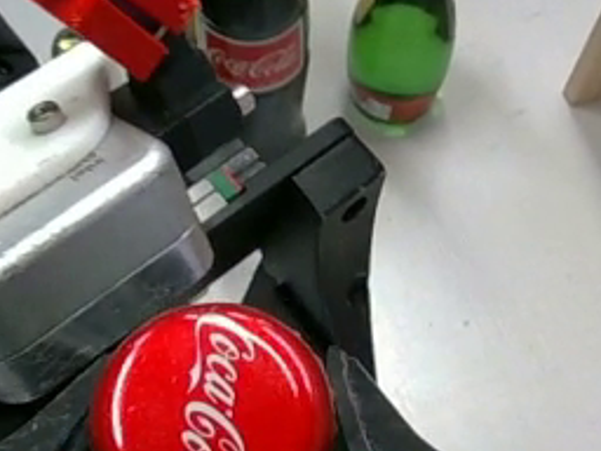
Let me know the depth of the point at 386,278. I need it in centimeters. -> 61.2 cm
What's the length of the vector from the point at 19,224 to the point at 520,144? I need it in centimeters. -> 56.0 cm
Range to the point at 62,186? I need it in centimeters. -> 13.5 cm
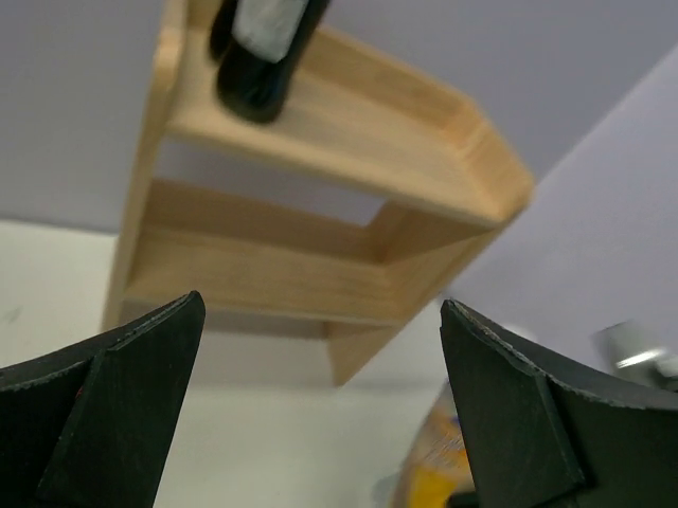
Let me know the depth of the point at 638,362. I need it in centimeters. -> 26.8 cm
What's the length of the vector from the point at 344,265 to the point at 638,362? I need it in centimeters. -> 42.6 cm
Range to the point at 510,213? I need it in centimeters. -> 48.6 cm
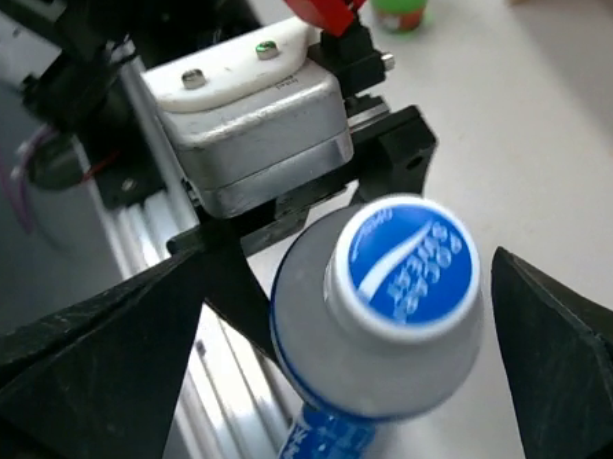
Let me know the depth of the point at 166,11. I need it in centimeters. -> 20.1 cm
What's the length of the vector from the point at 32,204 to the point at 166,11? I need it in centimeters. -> 49.8 cm
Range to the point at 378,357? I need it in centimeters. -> 12.1 cm
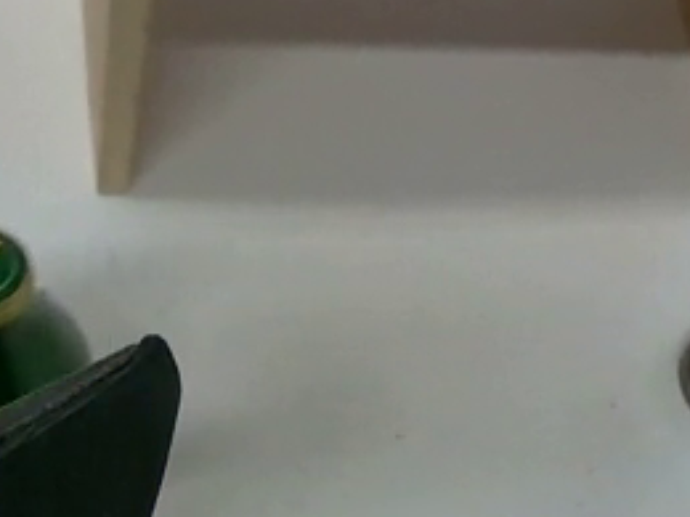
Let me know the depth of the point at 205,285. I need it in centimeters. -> 53.4 cm
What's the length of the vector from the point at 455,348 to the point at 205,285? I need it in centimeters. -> 13.2 cm
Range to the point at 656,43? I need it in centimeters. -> 67.0 cm
